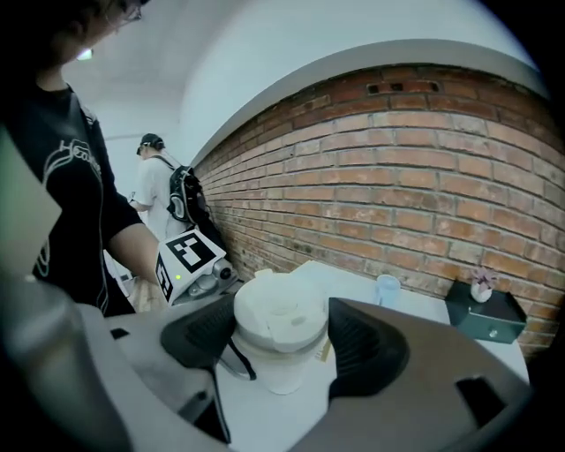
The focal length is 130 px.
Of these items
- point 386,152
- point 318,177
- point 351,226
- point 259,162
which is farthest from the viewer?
point 259,162

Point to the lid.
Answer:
(278, 313)

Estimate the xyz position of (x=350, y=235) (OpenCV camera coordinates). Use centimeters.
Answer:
(22.8, 1.7, 41.8)

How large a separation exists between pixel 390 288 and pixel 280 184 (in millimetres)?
559

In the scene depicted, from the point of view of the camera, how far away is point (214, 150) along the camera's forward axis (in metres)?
0.982

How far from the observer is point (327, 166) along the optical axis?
1.381 ft

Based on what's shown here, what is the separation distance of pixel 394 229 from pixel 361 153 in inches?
9.72

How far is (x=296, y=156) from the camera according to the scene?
493 mm

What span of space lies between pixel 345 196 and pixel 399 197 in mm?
162

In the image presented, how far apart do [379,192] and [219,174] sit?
3.608 ft

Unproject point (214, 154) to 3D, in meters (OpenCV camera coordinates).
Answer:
(-0.586, -0.650, 0.993)

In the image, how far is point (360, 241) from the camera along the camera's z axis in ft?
1.306

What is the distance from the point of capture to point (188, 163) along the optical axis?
115.7 cm

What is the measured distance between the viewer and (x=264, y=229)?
72.6 centimetres

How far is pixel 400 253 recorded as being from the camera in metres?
0.317

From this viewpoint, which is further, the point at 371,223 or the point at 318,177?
the point at 318,177

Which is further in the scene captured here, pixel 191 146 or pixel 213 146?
pixel 191 146

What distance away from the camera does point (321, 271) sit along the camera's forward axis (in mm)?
465
